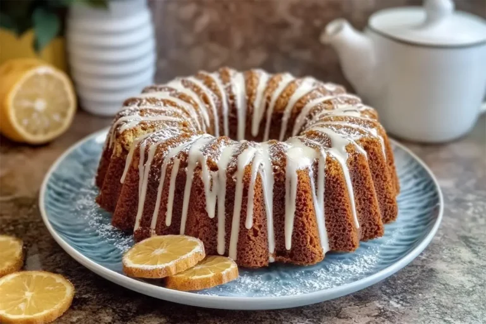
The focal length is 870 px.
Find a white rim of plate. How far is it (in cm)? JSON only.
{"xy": [235, 301], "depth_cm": 62.1}
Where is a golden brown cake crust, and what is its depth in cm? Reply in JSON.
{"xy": [242, 176], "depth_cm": 66.3}
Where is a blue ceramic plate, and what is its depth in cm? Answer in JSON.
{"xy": [251, 285], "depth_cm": 66.1}
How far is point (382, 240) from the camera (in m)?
0.719
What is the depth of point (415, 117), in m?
0.897
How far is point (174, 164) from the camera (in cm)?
68.0
